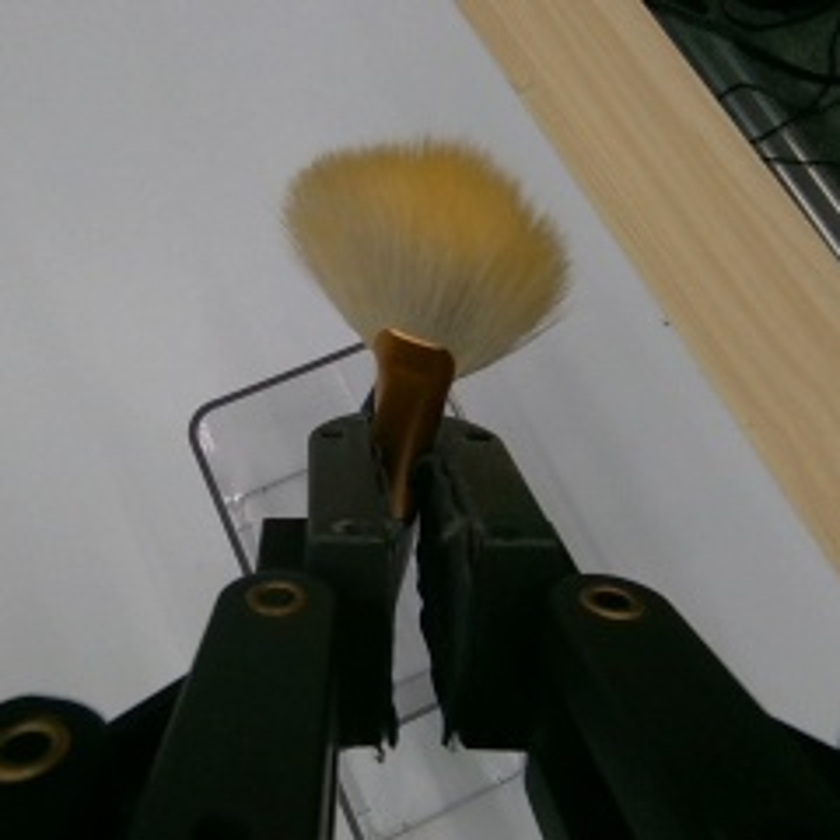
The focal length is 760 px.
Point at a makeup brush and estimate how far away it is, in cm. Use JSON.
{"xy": [428, 246], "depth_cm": 9.6}
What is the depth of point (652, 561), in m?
0.276
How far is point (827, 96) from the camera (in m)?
1.333
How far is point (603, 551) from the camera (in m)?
0.276
